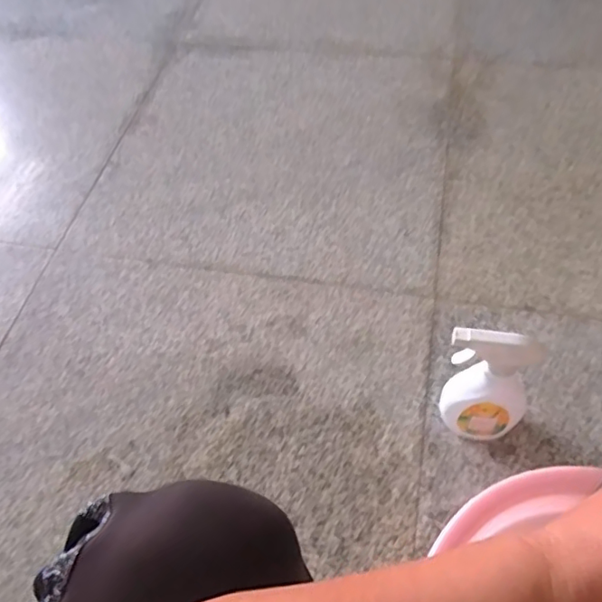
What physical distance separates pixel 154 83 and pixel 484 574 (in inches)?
45.31

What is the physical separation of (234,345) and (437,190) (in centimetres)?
44.0

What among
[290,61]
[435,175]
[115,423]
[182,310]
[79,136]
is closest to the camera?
[115,423]

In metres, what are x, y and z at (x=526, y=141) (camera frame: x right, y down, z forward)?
(0.408, -0.288, 0.994)

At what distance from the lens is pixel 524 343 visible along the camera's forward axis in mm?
525

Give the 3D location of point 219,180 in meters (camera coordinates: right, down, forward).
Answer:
(-0.146, -0.215, 0.979)

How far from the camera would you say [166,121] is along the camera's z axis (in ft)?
3.507

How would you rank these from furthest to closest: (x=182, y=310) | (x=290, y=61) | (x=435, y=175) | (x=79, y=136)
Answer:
(x=290, y=61)
(x=79, y=136)
(x=435, y=175)
(x=182, y=310)

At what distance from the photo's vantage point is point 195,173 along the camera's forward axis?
3.236ft

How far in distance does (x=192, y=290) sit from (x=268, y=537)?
1.935ft

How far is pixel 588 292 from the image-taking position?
2.586 feet

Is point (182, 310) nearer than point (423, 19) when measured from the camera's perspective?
Yes

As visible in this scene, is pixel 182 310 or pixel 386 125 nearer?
pixel 182 310

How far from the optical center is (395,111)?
3.484 feet

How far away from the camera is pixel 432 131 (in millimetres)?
1023

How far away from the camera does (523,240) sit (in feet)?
2.813

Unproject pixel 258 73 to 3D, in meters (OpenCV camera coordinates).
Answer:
(-0.090, -0.486, 1.175)

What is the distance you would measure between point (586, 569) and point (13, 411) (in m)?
0.718

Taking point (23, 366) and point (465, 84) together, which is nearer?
point (23, 366)

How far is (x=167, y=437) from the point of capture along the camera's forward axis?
2.299 ft

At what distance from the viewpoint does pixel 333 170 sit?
97.0cm

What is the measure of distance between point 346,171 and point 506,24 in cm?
58.3

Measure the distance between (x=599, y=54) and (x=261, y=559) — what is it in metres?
1.230
